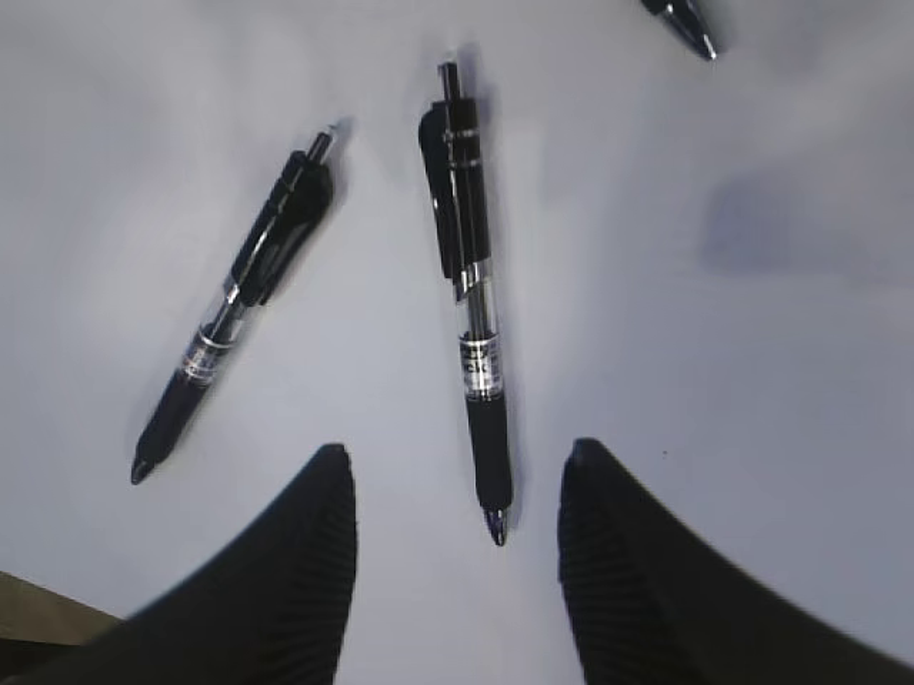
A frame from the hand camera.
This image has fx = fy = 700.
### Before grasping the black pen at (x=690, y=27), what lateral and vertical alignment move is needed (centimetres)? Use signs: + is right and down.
(5.6, -6.6)

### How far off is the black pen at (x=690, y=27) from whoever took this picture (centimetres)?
16.3

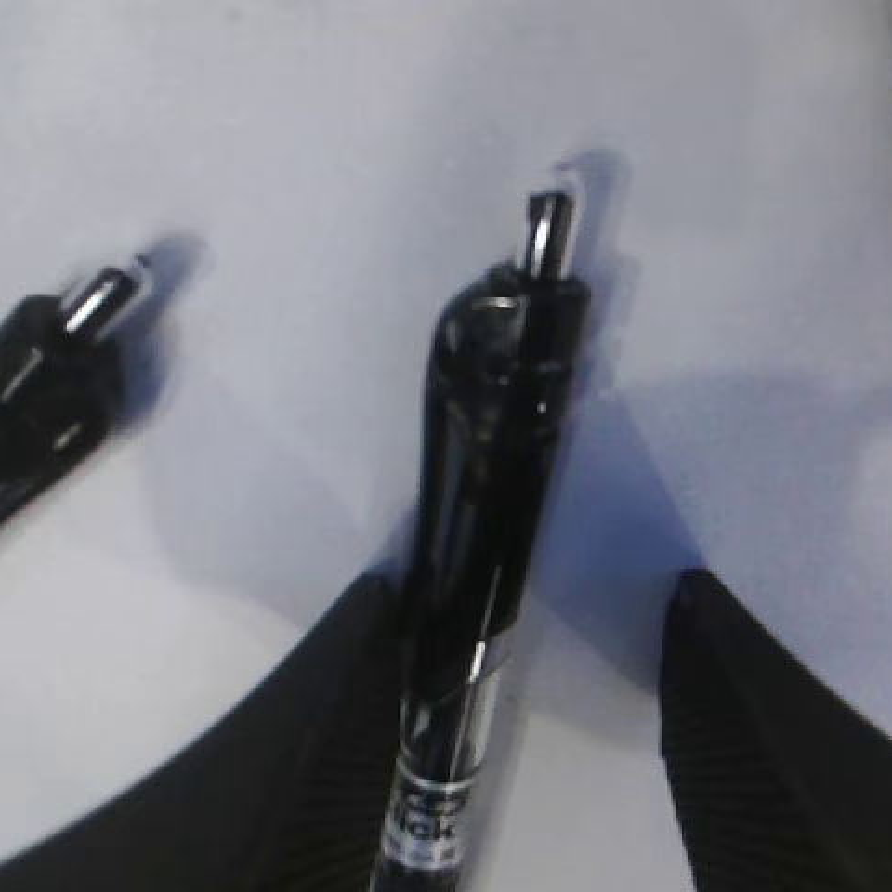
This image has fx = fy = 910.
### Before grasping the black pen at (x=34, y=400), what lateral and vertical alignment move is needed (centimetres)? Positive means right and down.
(-5.2, -3.4)

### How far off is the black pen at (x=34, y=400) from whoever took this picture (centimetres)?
9.8

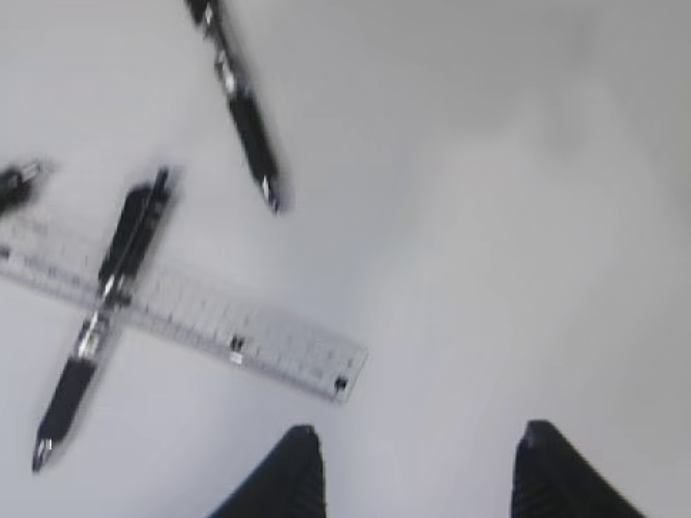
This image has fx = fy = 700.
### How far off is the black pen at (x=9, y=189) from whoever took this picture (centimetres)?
29.4

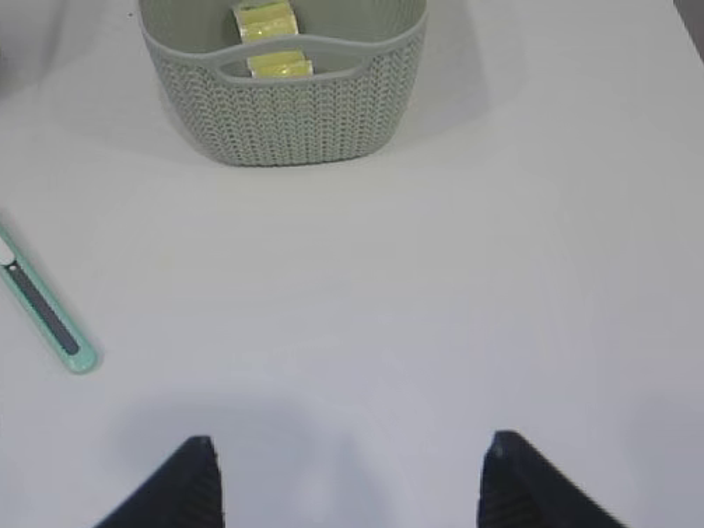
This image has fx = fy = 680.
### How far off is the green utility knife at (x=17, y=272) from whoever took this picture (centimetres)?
36.6

